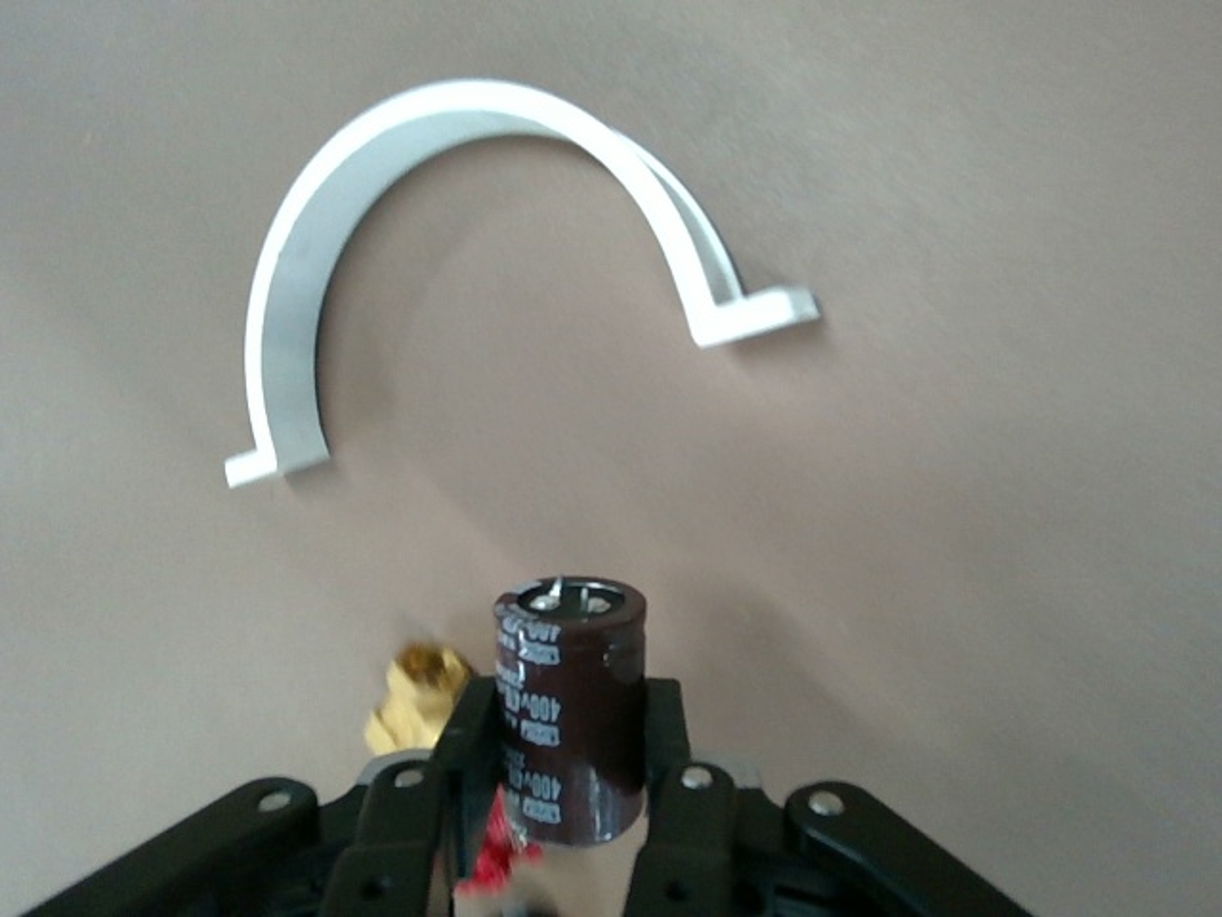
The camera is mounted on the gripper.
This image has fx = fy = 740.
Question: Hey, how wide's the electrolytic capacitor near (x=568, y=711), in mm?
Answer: Something like 27mm.

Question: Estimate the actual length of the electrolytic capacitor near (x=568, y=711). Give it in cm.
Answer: It's 5.0cm long.

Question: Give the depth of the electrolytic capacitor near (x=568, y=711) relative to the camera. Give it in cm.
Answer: Its depth is about 13.3cm.

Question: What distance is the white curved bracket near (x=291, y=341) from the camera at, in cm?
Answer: I'd estimate 24.8cm.

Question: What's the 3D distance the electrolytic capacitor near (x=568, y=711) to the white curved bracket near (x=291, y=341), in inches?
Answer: 6.9in

